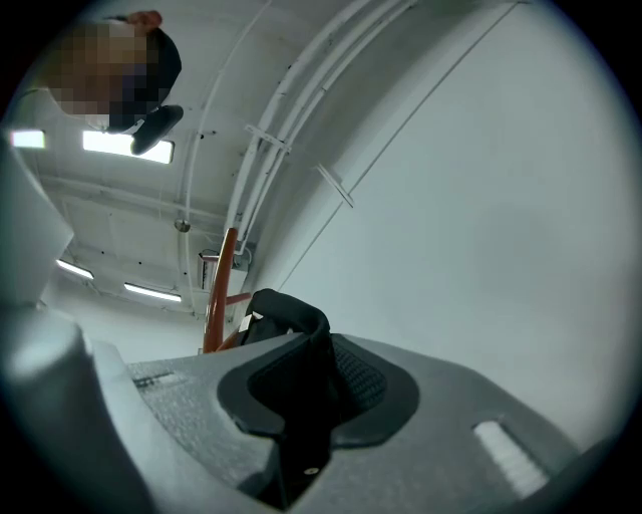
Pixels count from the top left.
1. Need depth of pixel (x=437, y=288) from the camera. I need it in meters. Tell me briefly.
Looking through the camera, pixel (x=437, y=288) is about 0.389 m away.
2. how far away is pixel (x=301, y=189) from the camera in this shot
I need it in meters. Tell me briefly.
Pixel (x=301, y=189) sits 1.603 m from the camera.
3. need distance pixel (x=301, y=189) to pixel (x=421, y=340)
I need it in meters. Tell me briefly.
A string stretched from pixel (x=301, y=189) to pixel (x=421, y=340) would measure 1.675 m.
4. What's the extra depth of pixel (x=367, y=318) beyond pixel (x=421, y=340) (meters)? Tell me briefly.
The depth of pixel (x=367, y=318) exceeds that of pixel (x=421, y=340) by 0.191 m.
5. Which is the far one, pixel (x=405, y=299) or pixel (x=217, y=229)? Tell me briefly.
Seen from the camera, of pixel (x=405, y=299) and pixel (x=217, y=229) the further one is pixel (x=217, y=229).
